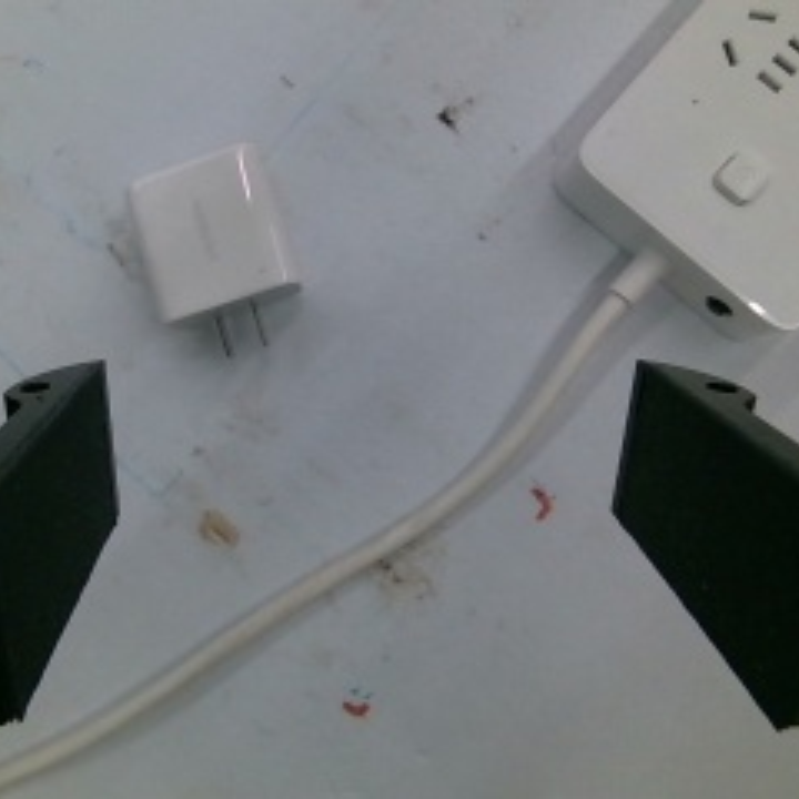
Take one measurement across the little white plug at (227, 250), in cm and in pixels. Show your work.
Actual size ≈ 4.5 cm
Opposite edges: (147, 275), (281, 235)
Apparent size = sqrt((281 - 147)^2 + (275 - 235)^2) = 140 px
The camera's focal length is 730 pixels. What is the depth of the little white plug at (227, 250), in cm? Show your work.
Distance from the camera = focal length * actual size / apparent size = 730 * 4.5 / 140 = 23.5 cm
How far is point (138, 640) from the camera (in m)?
0.258
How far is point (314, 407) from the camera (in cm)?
25.1
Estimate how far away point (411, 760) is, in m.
0.248
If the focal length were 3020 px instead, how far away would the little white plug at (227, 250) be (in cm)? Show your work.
Distance from the camera = focal length * actual size / apparent size = 3020 * 4.5 / 140 = 97.1 cm
